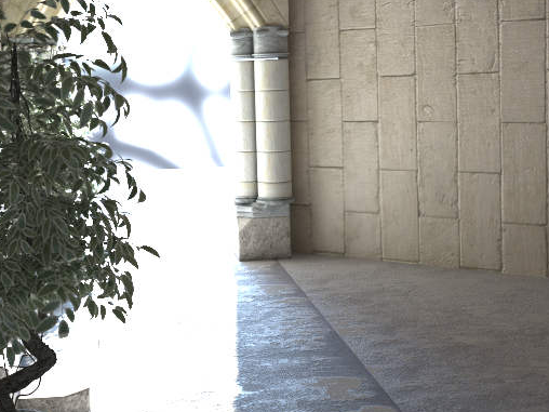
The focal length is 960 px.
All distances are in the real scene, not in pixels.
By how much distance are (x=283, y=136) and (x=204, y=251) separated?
1.22 meters

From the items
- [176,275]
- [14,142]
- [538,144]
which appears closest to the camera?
[14,142]

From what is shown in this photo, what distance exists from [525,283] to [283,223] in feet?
6.24

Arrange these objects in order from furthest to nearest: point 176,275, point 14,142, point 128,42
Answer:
1. point 128,42
2. point 176,275
3. point 14,142

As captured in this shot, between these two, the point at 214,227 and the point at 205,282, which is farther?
the point at 214,227

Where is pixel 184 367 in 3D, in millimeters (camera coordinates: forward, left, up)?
(4580, 433, -770)

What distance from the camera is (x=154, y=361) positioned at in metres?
4.68

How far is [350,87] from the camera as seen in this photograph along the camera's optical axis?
7169 millimetres

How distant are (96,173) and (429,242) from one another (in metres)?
4.23

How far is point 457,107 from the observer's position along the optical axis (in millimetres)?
6688

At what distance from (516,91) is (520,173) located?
546 millimetres

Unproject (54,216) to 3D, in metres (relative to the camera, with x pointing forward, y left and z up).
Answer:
(2.59, 0.60, -0.03)

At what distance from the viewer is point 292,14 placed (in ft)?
24.3

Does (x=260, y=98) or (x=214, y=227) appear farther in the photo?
(x=214, y=227)

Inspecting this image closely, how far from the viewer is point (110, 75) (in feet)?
29.0

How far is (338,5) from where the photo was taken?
714 centimetres

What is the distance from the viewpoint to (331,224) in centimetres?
742

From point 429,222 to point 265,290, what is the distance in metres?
1.41

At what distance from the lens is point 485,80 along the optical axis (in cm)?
654

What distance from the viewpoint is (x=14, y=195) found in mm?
2519

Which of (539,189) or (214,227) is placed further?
(214,227)

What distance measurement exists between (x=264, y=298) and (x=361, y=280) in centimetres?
82

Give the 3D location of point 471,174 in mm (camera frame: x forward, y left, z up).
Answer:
(6685, -1355, 217)
